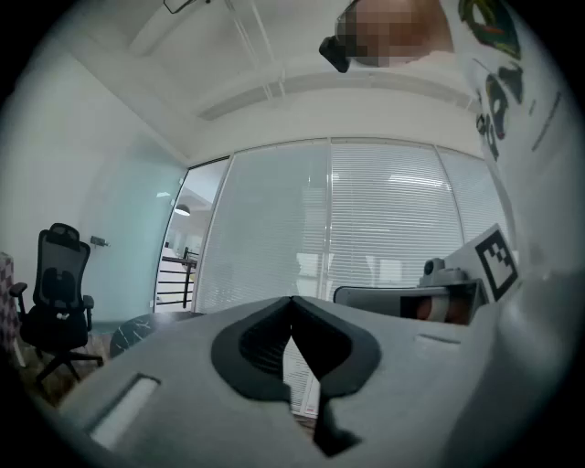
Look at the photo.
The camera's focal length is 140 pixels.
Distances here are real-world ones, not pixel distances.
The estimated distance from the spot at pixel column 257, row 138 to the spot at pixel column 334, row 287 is 69 in.
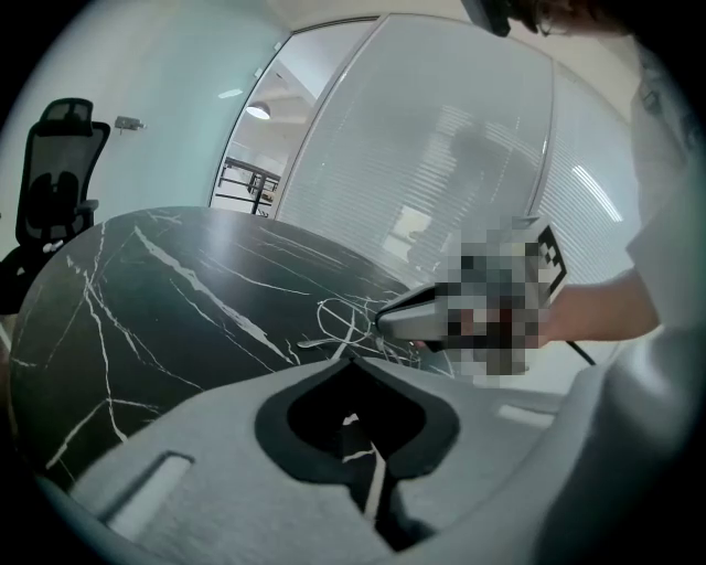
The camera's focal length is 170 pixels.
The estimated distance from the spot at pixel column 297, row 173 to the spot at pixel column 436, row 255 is 32 in.
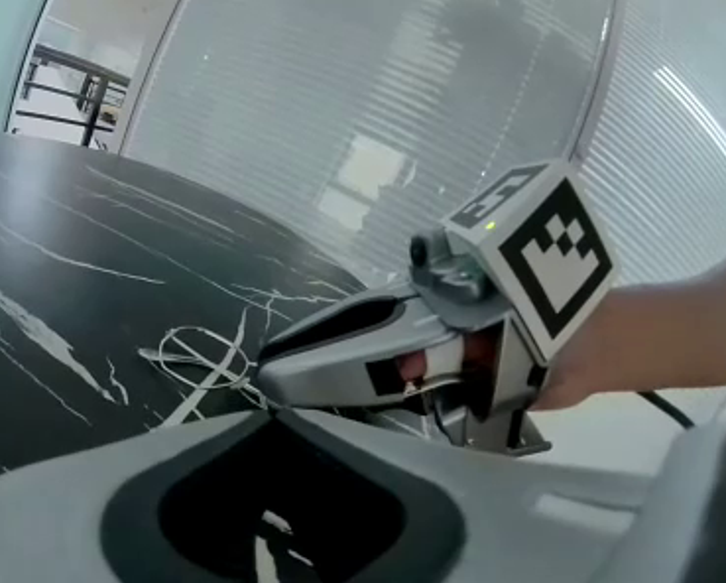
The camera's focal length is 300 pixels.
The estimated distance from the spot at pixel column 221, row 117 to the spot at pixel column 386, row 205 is 19 in.
